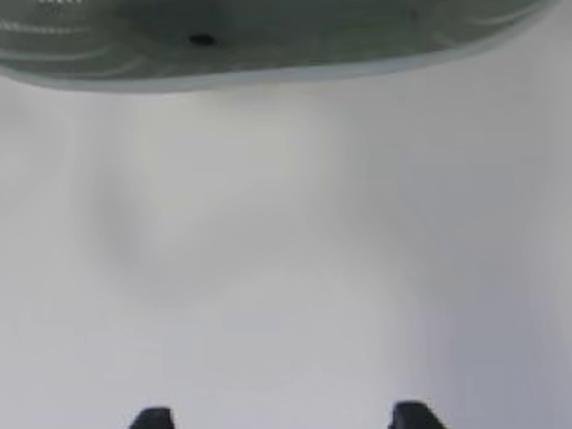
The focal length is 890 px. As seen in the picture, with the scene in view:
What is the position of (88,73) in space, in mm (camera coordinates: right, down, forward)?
(-47, -33, 215)

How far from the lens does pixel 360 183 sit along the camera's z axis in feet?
0.910

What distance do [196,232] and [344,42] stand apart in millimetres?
74

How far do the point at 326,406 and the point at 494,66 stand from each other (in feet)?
0.383

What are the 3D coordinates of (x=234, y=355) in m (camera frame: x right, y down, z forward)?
(-0.016, 0.045, 0.283)

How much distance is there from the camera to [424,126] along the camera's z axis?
27.5 centimetres

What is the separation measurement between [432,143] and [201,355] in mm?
98

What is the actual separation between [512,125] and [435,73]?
0.091 feet

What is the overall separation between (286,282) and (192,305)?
0.101 feet

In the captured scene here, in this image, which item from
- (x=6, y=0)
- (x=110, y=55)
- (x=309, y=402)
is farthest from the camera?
(x=309, y=402)

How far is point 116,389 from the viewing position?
0.943ft

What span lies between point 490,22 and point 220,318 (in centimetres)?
12.5

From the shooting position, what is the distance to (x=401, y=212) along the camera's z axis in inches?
10.88

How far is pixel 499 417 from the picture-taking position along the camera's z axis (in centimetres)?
27.6

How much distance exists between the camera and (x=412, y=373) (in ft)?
0.913

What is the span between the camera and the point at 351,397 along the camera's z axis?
28.0 cm

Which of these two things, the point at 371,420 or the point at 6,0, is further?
the point at 371,420

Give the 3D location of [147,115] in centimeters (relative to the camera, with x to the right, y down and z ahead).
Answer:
(-4.4, -3.1, 28.3)

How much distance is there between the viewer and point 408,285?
277 millimetres

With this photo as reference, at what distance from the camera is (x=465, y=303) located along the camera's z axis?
276 millimetres

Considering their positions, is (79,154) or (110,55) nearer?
(110,55)

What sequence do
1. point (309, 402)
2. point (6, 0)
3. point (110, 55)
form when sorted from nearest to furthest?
point (6, 0)
point (110, 55)
point (309, 402)
